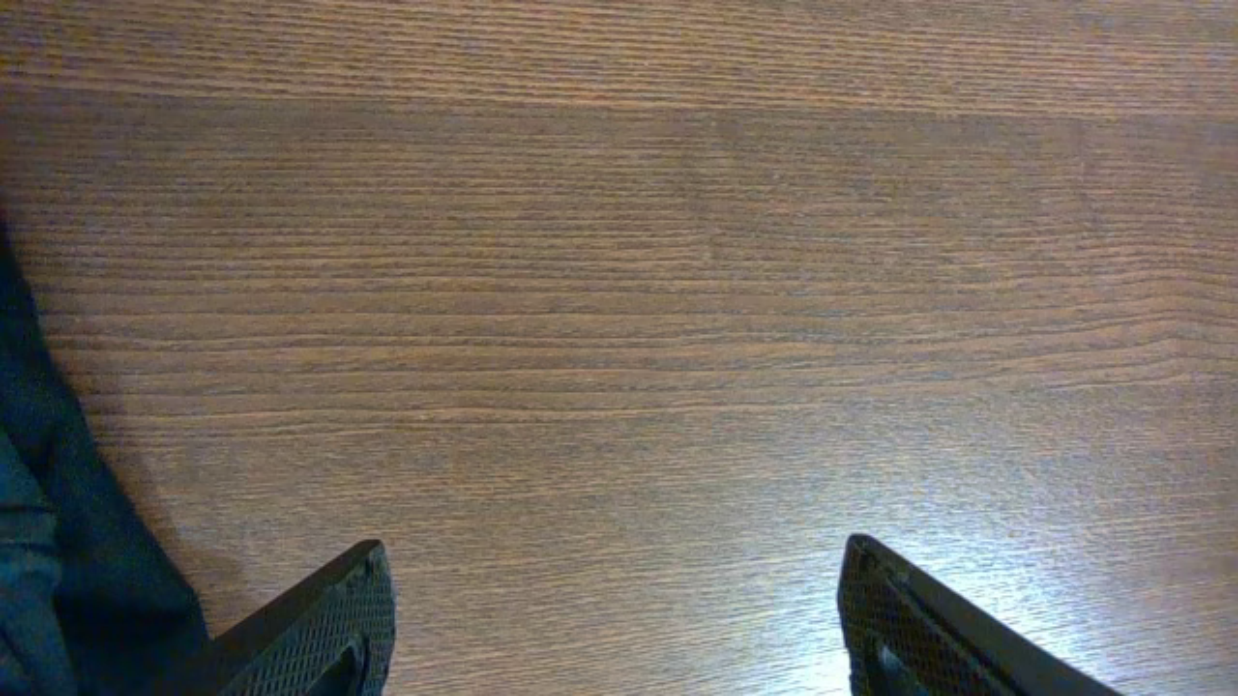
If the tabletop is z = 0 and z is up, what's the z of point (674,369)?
Roughly 0.0 centimetres
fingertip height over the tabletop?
Roughly 11.4 centimetres
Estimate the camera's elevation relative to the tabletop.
Roughly 20.9 centimetres
